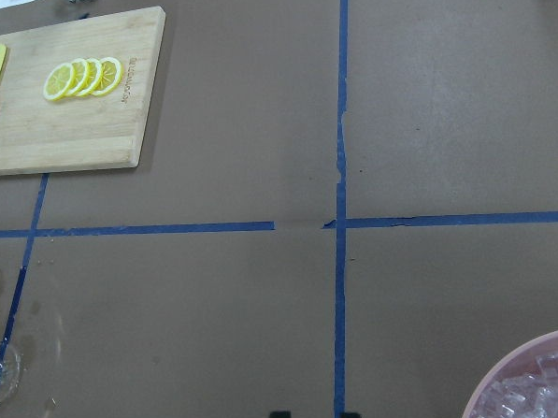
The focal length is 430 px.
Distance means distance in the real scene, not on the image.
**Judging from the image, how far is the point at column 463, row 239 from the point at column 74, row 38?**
~59.1 centimetres

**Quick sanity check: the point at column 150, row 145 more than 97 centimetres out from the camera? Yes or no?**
no

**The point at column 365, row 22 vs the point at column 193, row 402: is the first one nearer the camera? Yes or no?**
no

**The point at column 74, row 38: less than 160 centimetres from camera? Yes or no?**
yes

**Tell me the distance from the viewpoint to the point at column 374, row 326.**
It's 40.7 centimetres away.

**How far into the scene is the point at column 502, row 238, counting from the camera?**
The depth is 40.1 centimetres.

